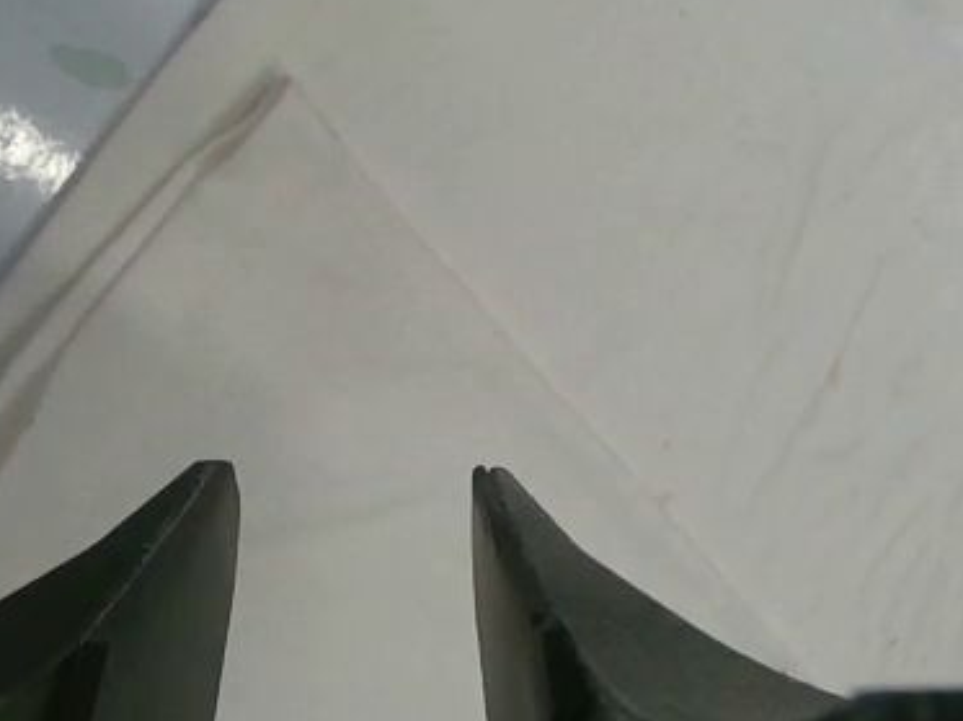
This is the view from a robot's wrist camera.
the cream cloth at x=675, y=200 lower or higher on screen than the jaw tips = higher
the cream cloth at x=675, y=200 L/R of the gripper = right
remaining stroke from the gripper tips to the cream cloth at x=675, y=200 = 14.7 centimetres
